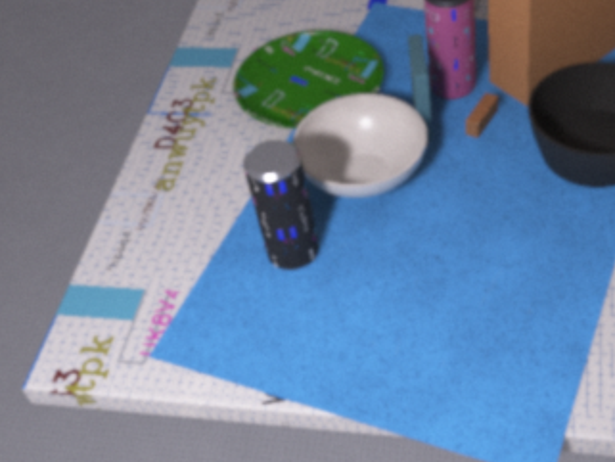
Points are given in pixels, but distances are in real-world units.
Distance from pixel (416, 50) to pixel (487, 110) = 4.1in
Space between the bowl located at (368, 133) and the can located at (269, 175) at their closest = 1.2in
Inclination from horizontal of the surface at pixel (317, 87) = 0°
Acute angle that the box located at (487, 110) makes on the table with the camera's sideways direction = 57°
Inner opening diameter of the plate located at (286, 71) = 6.7in
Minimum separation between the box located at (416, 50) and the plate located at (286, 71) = 1.5in
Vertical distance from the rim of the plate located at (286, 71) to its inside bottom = 0.5in
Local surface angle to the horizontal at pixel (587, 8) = 90°
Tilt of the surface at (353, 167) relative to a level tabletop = 2°
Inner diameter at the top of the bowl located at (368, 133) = 5.2in
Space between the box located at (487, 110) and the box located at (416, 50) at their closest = 1.5in
